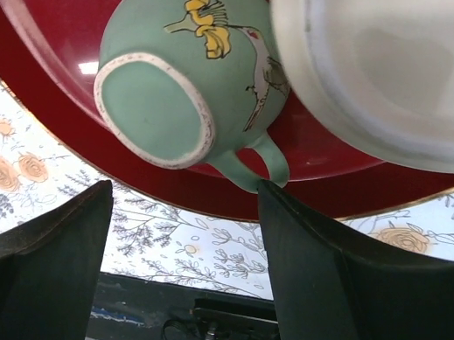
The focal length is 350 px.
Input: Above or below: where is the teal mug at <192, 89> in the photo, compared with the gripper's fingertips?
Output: Above.
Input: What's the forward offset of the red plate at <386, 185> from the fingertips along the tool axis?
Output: 0.8 cm.
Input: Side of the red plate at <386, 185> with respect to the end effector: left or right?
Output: Right.
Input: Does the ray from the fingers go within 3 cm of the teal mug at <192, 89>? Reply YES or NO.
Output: NO.
